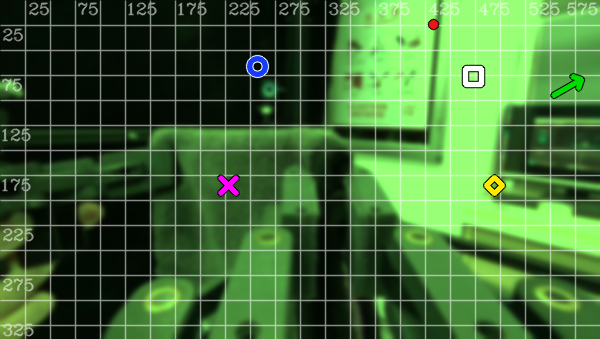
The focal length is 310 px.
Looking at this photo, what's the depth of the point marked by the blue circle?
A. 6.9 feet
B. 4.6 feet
B
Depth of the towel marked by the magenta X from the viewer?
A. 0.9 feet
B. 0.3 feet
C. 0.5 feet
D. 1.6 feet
C
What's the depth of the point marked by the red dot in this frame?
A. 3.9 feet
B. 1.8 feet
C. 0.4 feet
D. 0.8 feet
A
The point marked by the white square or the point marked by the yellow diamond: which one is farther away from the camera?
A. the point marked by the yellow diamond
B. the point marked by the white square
A
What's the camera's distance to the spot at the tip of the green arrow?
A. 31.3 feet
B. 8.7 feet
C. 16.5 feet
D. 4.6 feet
D
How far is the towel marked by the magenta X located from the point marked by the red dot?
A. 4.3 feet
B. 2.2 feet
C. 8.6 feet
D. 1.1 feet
A
